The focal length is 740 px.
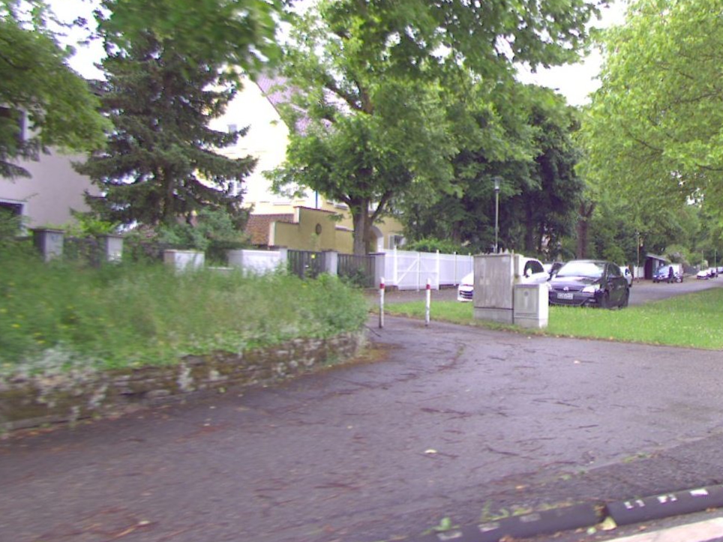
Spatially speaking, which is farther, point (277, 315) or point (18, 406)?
point (277, 315)

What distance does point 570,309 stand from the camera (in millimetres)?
17950

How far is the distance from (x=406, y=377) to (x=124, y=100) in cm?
1649

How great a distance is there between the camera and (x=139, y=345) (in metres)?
7.35

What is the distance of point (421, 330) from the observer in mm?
13886

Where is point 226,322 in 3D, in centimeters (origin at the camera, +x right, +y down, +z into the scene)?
(-141, 54, 848)

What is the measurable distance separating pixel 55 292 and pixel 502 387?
4.56m

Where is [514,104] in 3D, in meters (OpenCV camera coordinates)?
(1.63, -1.71, 7.79)

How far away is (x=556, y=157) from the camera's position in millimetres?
45645

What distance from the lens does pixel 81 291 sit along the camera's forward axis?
8041mm

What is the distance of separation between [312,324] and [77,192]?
19.0 metres

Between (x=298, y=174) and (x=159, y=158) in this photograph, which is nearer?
(x=159, y=158)

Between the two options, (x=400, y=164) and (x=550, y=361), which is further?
(x=400, y=164)

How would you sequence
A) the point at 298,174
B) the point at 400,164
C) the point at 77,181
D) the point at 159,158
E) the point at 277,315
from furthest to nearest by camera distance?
the point at 400,164 > the point at 298,174 > the point at 77,181 > the point at 159,158 > the point at 277,315

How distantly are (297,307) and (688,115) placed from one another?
14356mm

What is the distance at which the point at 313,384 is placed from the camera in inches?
323

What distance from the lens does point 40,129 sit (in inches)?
620

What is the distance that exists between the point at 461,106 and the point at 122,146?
15.8 m

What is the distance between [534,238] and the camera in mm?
62709

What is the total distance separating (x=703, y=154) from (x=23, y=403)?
16.8 metres

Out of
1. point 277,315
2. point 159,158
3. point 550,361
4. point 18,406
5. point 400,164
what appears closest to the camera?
point 18,406

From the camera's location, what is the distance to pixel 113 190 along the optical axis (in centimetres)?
2195

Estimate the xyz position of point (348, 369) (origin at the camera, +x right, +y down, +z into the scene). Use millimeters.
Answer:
(-124, 1152, 9275)
